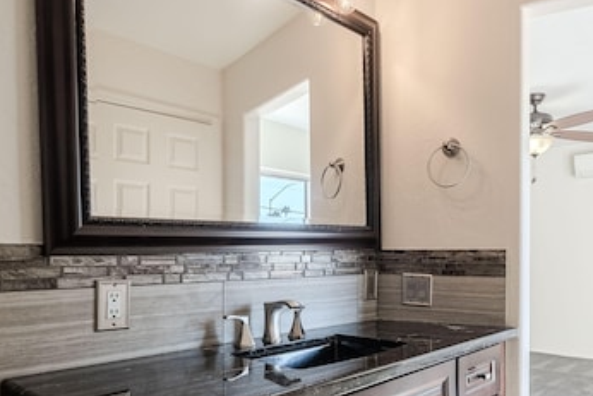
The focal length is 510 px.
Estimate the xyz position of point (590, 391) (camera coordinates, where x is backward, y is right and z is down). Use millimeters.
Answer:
(-3687, 2390, 1571)

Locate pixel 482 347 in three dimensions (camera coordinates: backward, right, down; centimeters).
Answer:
(-155, 61, 49)

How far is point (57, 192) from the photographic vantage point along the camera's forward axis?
128 centimetres

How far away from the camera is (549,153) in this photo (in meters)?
5.33

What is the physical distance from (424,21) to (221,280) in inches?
52.0

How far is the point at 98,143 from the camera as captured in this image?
1.38 meters

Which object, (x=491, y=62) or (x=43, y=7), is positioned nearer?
(x=43, y=7)

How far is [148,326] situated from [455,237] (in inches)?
45.2

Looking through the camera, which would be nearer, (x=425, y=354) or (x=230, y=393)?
(x=230, y=393)

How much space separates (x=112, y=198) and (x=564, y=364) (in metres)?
4.86

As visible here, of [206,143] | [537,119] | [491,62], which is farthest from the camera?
[537,119]

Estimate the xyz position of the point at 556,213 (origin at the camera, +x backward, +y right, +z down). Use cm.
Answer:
(-527, 287, 16)

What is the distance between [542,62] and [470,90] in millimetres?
1408

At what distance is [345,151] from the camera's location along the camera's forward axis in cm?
205

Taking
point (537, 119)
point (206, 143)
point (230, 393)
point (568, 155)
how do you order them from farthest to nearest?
point (568, 155) → point (537, 119) → point (206, 143) → point (230, 393)

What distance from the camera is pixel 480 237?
1.85 m

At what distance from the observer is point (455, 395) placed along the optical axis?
144 centimetres

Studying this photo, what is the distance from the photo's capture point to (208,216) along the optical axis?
61.7 inches

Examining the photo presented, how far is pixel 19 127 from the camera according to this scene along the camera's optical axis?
127 centimetres

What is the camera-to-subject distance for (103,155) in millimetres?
1387

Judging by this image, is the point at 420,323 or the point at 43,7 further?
the point at 420,323

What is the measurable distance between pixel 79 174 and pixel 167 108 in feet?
1.09

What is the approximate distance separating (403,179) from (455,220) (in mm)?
295
